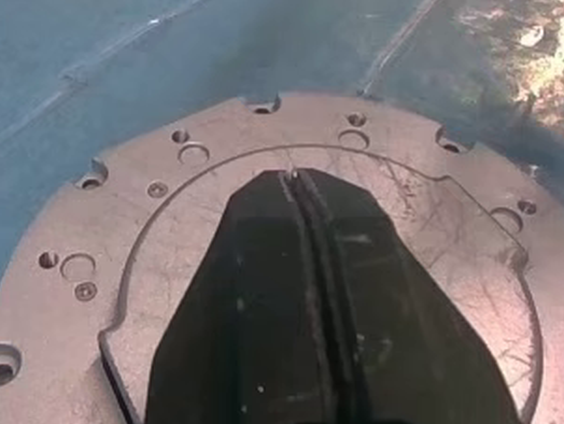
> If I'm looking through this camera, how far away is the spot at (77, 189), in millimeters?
124 millimeters.
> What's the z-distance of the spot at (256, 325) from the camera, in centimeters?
6.6 centimeters.
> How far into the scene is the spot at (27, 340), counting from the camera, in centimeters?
10.6 centimeters.
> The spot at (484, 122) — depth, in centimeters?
18.5 centimeters.
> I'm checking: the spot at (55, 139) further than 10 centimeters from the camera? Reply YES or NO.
YES.
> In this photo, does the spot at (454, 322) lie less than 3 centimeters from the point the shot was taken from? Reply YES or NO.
NO.
